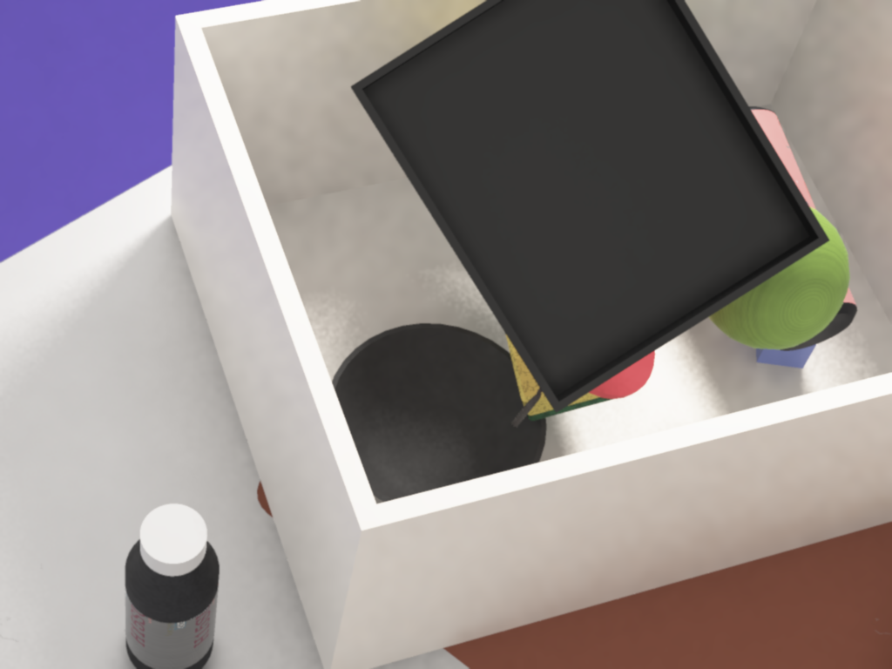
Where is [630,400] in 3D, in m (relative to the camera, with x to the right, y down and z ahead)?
(0.104, 0.037, 1.056)

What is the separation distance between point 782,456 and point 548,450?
16.9 centimetres

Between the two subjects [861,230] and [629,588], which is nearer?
[629,588]

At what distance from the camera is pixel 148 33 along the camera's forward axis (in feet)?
6.998

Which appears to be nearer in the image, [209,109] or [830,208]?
[209,109]

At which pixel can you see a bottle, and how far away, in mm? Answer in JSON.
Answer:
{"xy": [171, 591], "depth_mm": 853}

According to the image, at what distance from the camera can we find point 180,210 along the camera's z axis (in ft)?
3.449

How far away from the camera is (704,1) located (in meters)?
1.072

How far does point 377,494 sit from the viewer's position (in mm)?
966

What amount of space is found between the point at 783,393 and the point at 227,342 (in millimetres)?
321

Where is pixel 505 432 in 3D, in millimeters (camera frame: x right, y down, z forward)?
(33, 54, 1021)

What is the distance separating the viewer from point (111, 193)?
200.6cm

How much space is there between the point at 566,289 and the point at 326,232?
0.222 metres

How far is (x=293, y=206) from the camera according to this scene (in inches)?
43.17

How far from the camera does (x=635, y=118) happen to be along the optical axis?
2.973 ft

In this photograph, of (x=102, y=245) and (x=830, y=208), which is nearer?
(x=102, y=245)

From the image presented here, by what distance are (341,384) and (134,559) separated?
0.185m

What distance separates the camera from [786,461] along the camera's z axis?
907 mm
